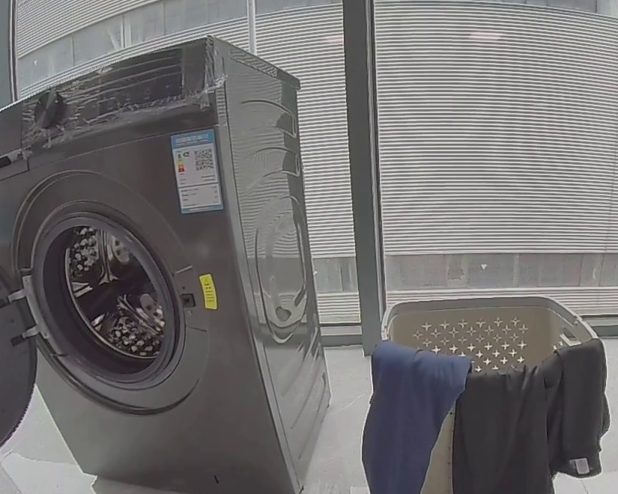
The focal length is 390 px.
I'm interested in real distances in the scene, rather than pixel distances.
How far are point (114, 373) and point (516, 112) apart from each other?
4.255 feet

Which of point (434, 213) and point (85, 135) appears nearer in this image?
point (85, 135)

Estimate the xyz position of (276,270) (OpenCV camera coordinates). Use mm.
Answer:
(-59, 42, 725)

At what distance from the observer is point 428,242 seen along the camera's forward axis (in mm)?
1295

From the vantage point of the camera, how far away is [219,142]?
1.794ft

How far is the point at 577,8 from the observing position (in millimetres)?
993

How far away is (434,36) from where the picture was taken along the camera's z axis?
1138mm

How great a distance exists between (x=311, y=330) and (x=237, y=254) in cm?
39.1

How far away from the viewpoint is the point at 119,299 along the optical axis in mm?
773

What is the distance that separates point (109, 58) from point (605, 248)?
1916 millimetres

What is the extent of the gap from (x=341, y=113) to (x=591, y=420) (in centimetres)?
108.6

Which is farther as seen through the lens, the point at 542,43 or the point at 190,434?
the point at 542,43

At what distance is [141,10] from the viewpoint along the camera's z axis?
4.270 ft

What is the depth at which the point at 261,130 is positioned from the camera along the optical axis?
683 millimetres

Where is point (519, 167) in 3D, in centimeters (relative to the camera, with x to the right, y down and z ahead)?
(67.1, -28.7, 116.5)

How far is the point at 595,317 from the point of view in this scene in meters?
1.191

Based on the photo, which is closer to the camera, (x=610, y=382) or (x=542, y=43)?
(x=610, y=382)
